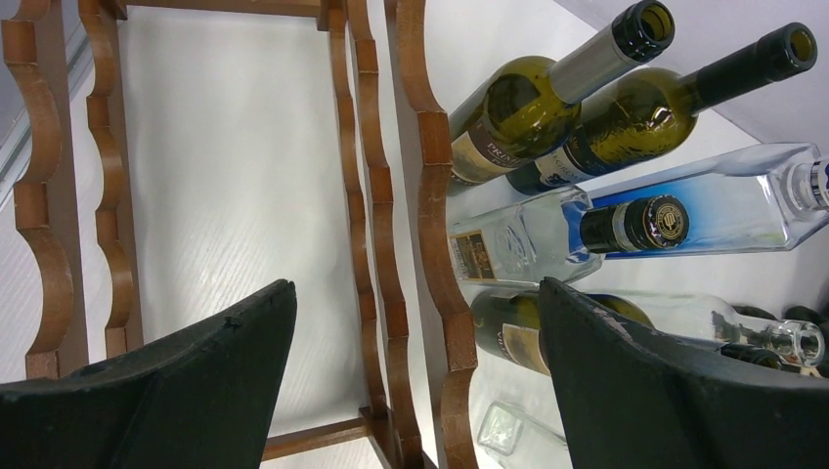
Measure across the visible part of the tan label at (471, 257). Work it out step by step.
Real size ≈ 4.2 cm
Endpoints: (464, 234), (478, 278)
Size in the image = √((478 - 464)² + (278 - 234)²) = 46 px
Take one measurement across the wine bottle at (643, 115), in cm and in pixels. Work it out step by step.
Real size ≈ 28.5 cm
Endpoints: (516, 188), (802, 25)
Size in the image = √((802 - 516)² + (188 - 25)²) = 329 px
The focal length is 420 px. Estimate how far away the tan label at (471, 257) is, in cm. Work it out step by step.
Distance = focal length · real size / size in the image = 420 · 4.2 / 46 = 38.3 cm
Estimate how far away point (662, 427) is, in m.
0.07
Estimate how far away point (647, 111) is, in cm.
32.1
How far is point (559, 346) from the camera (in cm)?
12.5
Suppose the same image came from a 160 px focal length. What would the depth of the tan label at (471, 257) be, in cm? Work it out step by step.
Distance = focal length · real size / size in the image = 160 · 4.2 / 46 = 14.6 cm
